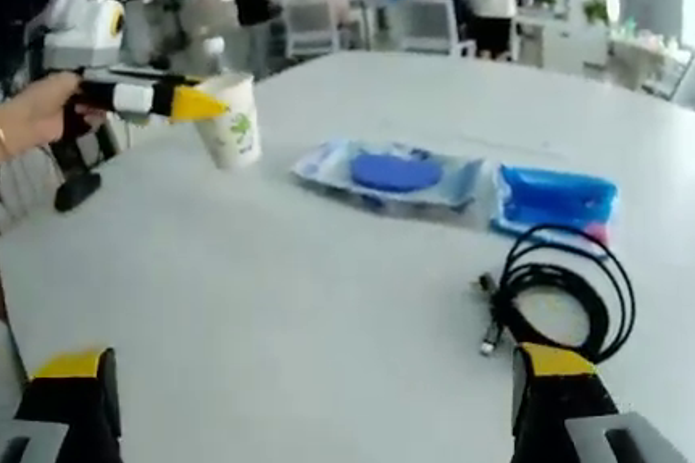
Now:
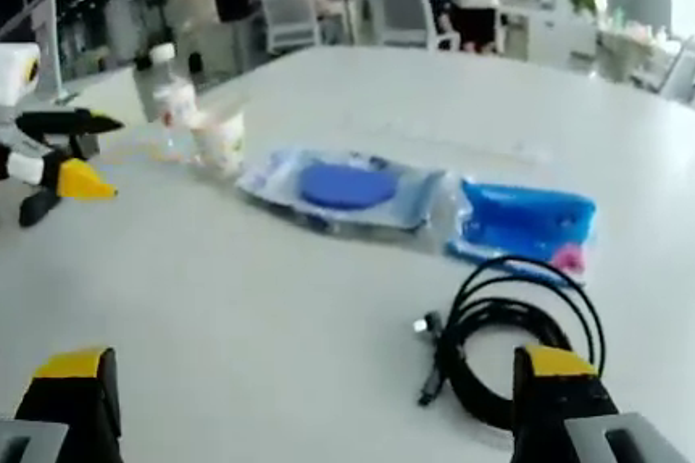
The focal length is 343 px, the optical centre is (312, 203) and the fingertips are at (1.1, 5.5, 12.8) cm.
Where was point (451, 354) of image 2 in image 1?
[508, 308]
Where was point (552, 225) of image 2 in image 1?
[578, 205]
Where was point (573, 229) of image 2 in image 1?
[597, 209]
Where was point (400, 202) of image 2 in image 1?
[446, 185]
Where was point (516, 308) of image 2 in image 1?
[553, 272]
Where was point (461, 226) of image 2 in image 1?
[503, 205]
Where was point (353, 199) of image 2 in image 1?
[402, 183]
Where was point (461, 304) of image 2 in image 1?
[510, 267]
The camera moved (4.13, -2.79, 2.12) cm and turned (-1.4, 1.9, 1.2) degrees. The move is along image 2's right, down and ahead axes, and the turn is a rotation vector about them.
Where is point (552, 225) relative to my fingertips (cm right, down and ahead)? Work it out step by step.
In image 1: (578, 205)
Lens distortion: too large to triangulate
Depth ≈ 24.0 cm
Right of the camera ≈ 20.4 cm
Down from the camera ≈ 1.8 cm
Offset = (right, down, depth) - fingertips = (20.4, 1.8, 24.0) - (1.1, 5.5, 12.8) = (19.3, -3.7, 11.2) cm
Between the fingers? no
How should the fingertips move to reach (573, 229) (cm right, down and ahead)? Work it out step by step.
In image 1: (597, 209)
Lens distortion: too large to triangulate
Depth ≈ 23.1 cm
Right of the camera ≈ 22.3 cm
Down from the camera ≈ 2.2 cm
Offset = (right, down, depth) - fingertips = (22.3, 2.2, 23.1) - (1.1, 5.5, 12.8) = (21.2, -3.3, 10.3) cm
Between the fingers? no
